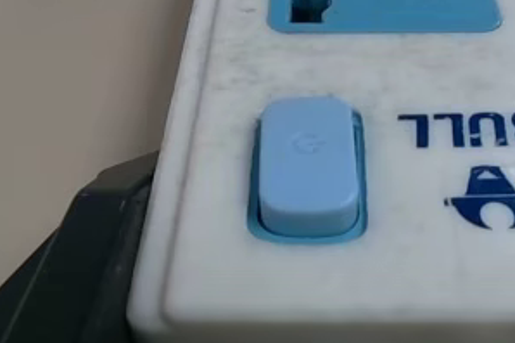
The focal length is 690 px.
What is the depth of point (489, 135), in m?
0.080
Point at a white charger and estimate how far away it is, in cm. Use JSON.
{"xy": [403, 246], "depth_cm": 7.0}
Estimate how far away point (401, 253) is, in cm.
6.9
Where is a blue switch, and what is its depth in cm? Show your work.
Pixel: (310, 191)
Edges: (258, 167), (358, 167)
Size in pixels = 358 − 258 = 100 px
Actual size ≈ 1.1 cm
Distance from the camera = focal length × actual size ÷ size in pixels = 690 × 1.1 ÷ 100 = 7.6 cm
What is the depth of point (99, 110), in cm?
12.6
